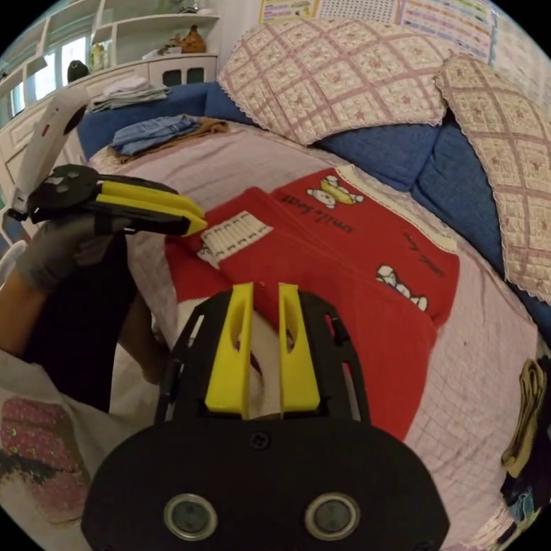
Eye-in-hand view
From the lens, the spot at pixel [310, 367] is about 69 mm away.
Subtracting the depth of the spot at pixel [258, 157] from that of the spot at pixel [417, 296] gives -195 mm.
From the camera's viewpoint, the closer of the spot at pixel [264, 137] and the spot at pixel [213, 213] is the spot at pixel [213, 213].
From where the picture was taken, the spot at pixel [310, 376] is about 66 mm away.
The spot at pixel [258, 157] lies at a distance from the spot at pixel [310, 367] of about 469 mm.
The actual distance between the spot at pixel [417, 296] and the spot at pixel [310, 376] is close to 235 mm.
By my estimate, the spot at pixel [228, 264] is 201 mm from the camera.
